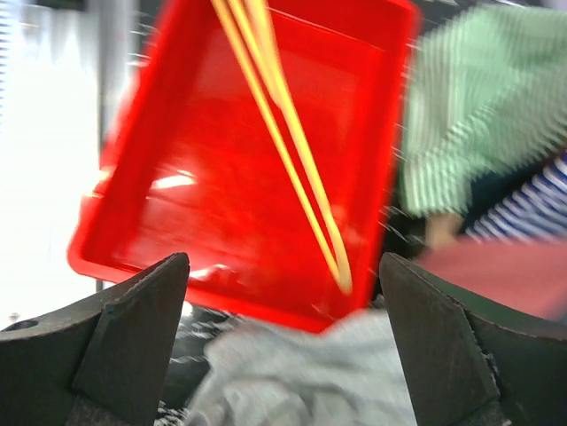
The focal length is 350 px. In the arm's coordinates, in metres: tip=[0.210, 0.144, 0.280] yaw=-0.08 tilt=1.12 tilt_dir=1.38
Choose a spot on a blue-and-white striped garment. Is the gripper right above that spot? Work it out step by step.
Blue-and-white striped garment: at (532, 213)
Spot straight below the gripper: (238, 286)
Gap right in the picture ≈ 0.201 m
Gap up in the picture ≈ 0.044 m
Picture right, in the arm's axes = (cos(yaw), sin(yaw)) = (cos(-0.08), sin(-0.08)) = (0.997, -0.080)
Picture up, in the arm's axes = (-sin(yaw), cos(yaw)) = (0.080, 0.997)
Move = gap right × picture right + gap up × picture up = 0.201 × (0.997, -0.080) + 0.044 × (0.080, 0.997) = (0.204, 0.028) m
Goal = tip + move = (0.210, 0.144) + (0.204, 0.028) = (0.414, 0.172) m
Distance to move = √(0.204² + 0.028²) = 0.206 m
Lined up (within 0.02 m)? 0.206 ≥ 0.02, so no
